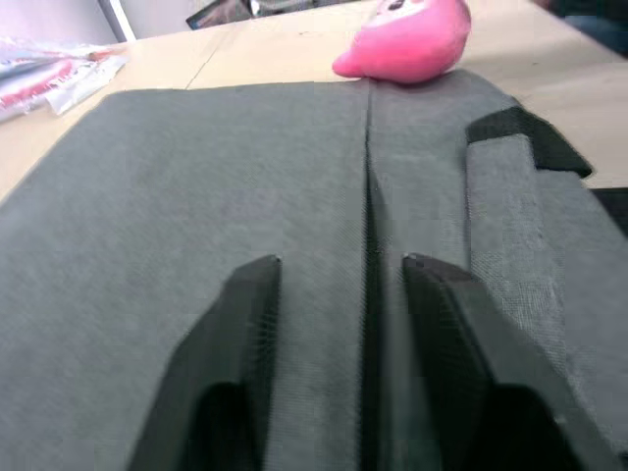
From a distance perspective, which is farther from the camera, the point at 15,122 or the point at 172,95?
the point at 15,122

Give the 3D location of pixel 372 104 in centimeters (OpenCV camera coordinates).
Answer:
(2.7, -6.0, 17.8)

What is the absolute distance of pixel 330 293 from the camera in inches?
3.98

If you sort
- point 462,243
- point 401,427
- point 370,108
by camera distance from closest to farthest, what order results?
point 401,427 → point 462,243 → point 370,108

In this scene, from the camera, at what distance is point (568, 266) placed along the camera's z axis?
0.105m

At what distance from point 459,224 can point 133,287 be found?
96 mm

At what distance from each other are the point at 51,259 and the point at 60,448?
5.9 centimetres

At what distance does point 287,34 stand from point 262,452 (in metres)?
0.470

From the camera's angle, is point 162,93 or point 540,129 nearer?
point 540,129

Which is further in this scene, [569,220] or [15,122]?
[15,122]

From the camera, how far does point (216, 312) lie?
0.224 ft

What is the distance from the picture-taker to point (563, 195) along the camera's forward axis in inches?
4.88

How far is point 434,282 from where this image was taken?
8.0cm

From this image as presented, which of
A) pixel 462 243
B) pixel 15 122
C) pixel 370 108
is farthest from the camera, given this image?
pixel 15 122

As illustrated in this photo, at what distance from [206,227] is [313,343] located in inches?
2.17

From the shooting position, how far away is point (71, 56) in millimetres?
489

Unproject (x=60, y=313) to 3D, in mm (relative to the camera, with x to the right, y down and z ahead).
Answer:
(-68, 21, 103)

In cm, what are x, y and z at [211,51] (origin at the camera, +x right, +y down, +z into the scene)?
(-12.6, -22.6, 47.5)

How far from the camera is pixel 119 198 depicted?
136 mm

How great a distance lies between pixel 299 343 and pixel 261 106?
13.0 cm

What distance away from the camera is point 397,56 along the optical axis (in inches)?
8.78

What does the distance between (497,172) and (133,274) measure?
0.119 metres

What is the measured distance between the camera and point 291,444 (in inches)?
2.93
